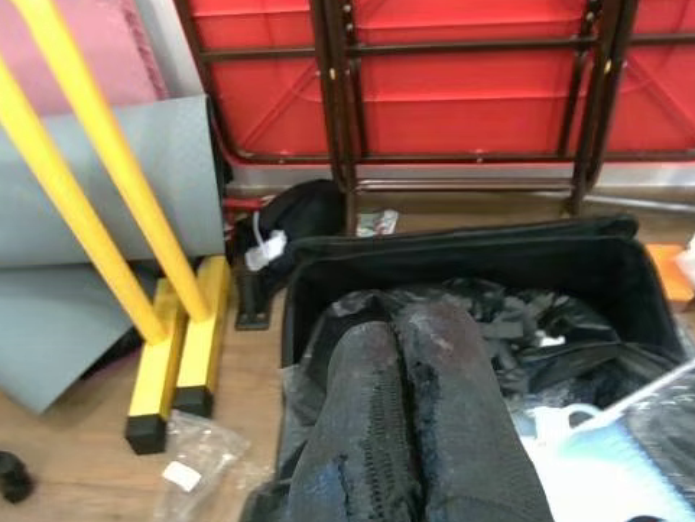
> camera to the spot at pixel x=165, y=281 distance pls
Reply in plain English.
110.7cm, roughly.
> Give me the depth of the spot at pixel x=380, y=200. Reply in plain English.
It's 117.2cm away.
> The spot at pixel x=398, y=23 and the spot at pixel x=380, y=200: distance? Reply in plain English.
40.3cm
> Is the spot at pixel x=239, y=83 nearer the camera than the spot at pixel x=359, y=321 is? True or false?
false
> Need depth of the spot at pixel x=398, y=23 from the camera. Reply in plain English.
That's 83.4cm.
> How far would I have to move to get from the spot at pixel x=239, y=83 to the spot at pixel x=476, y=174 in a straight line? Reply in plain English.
Close to 43.4cm.
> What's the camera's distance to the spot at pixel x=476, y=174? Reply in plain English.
Roughly 103.7cm.
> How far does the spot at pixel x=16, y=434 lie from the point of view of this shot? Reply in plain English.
Maybe 100.7cm.
